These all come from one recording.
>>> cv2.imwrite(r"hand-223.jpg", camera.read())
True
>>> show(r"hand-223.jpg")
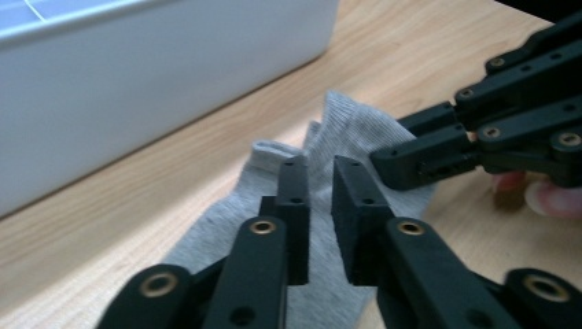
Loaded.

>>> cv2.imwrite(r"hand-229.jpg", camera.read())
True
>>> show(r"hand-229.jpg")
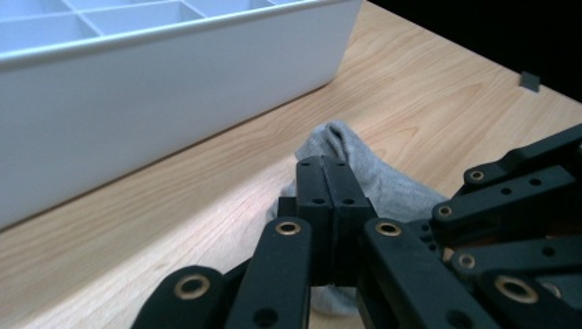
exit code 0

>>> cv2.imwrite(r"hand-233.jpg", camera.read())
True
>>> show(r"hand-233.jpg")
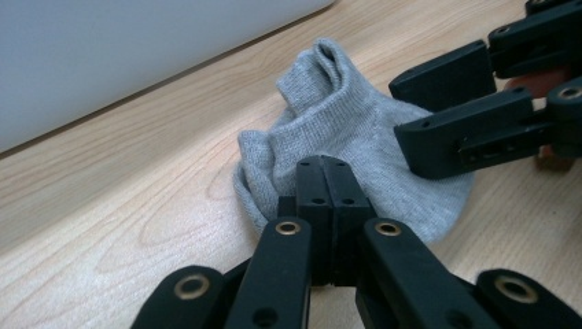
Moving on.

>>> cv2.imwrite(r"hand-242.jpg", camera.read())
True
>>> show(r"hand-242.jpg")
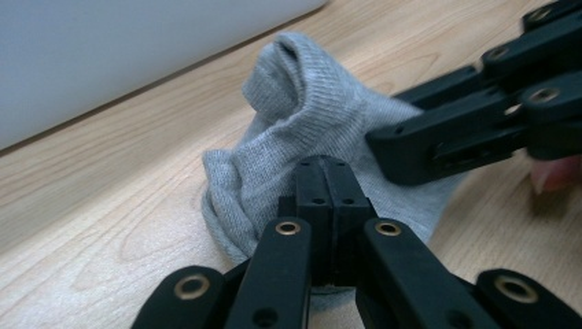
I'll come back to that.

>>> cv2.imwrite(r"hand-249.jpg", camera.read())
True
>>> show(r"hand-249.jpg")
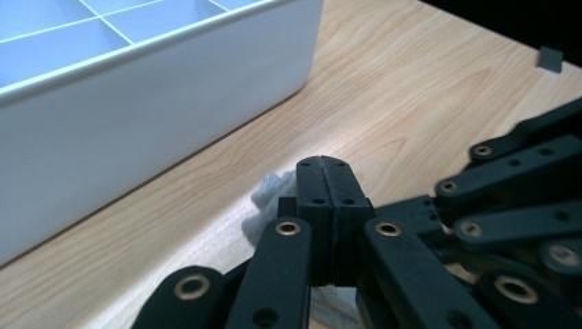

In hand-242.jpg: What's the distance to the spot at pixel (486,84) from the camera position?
Roughly 99 mm
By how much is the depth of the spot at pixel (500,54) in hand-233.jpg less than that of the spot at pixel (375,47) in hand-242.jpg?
68 mm
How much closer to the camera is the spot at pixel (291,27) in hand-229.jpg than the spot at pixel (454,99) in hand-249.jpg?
64 mm
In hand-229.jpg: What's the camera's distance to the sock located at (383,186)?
Roughly 140 mm
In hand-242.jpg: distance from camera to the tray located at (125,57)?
Roughly 131 mm
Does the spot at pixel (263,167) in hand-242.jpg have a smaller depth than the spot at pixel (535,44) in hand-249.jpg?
Yes
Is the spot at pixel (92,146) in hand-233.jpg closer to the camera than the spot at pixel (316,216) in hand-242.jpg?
No
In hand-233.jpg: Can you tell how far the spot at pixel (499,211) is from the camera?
Roughly 126 mm
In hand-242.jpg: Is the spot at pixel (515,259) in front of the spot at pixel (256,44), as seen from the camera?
Yes
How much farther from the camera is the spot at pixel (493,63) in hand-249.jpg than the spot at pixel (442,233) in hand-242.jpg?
164 mm
